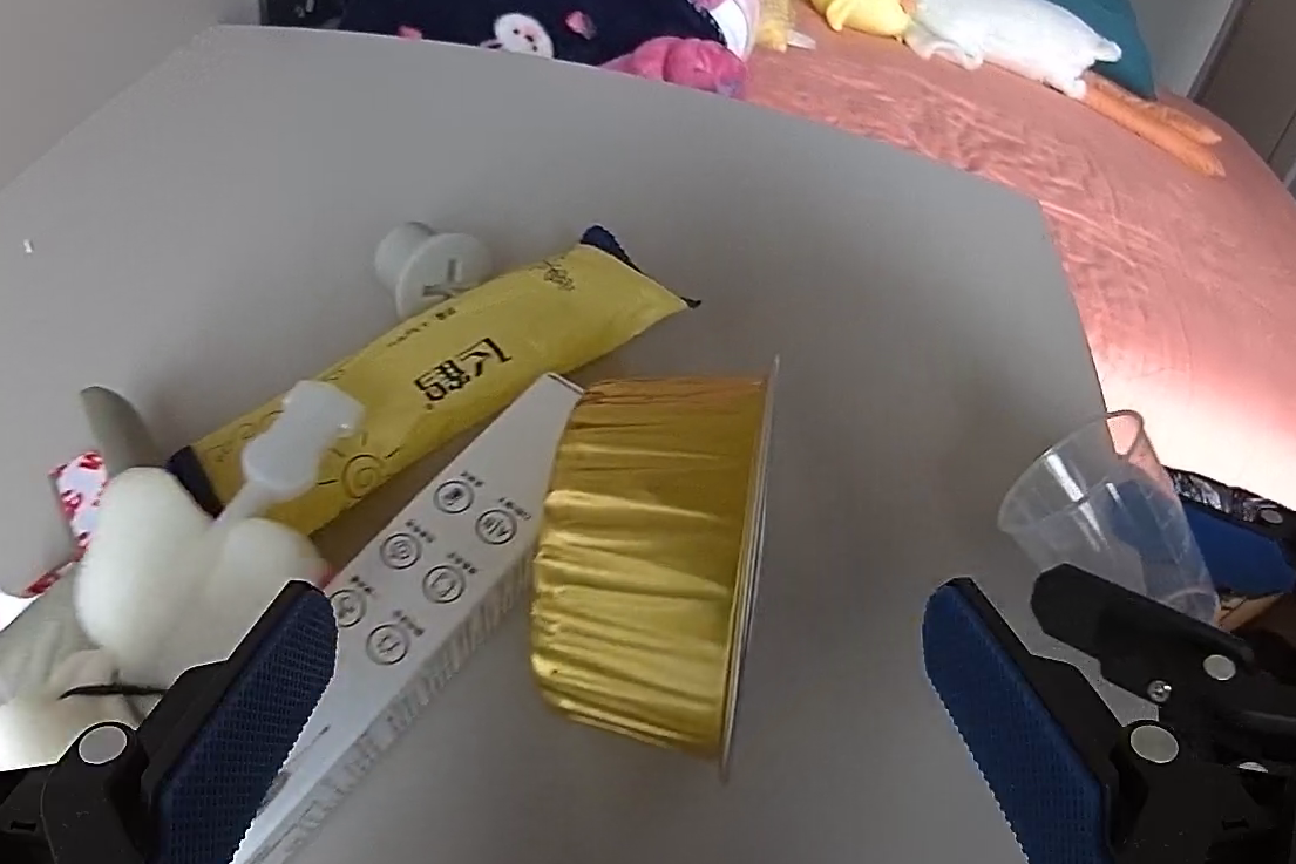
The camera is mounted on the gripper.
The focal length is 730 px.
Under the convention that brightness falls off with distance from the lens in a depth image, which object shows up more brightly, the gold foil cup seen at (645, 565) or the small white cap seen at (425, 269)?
the gold foil cup
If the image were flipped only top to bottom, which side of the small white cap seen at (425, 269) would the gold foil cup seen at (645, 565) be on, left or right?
right
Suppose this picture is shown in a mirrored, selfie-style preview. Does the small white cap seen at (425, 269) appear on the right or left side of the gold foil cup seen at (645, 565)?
right
